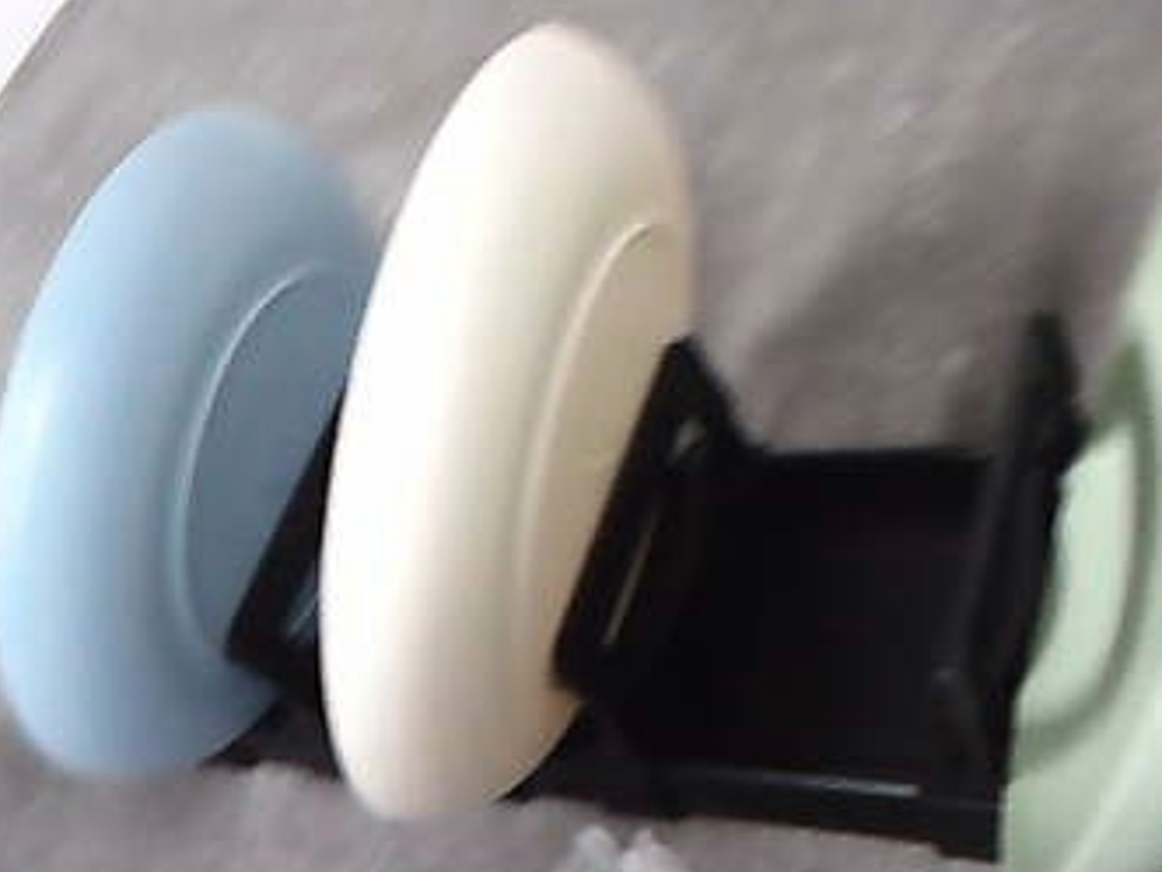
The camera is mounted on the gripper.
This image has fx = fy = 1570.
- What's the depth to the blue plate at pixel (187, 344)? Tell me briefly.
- The estimated depth of the blue plate at pixel (187, 344) from the camera is 40.5 cm.
